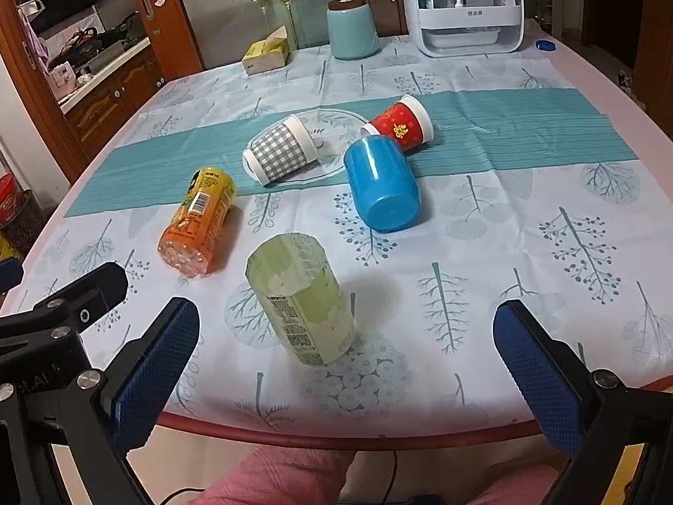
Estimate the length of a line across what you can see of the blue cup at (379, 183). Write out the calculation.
Actual size ≈ 6.9 cm
Endpoints: (351, 191), (413, 175)
Apparent size = √((413 − 351)² + (191 − 175)²) = 64 px
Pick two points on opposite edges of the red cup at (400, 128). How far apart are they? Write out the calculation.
Actual size ≈ 6.2 cm
Endpoints: (387, 110), (414, 147)
Apparent size = √((414 − 387)² + (147 − 110)²) = 46 px
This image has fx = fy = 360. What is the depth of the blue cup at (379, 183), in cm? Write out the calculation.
Depth = focal length × actual size ÷ apparent size = 360 × 6.9 ÷ 64 = 38.8 cm
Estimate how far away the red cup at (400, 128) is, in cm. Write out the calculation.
Depth = focal length × actual size ÷ apparent size = 360 × 6.2 ÷ 46 = 48.5 cm
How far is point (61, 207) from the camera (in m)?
0.585
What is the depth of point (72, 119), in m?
1.285
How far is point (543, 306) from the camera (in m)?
0.290
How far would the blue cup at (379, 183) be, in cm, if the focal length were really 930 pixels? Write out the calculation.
Depth = focal length × actual size ÷ apparent size = 930 × 6.9 ÷ 64 = 100.3 cm
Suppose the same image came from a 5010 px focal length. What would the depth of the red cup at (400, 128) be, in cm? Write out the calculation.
Depth = focal length × actual size ÷ apparent size = 5010 × 6.2 ÷ 46 = 675.3 cm
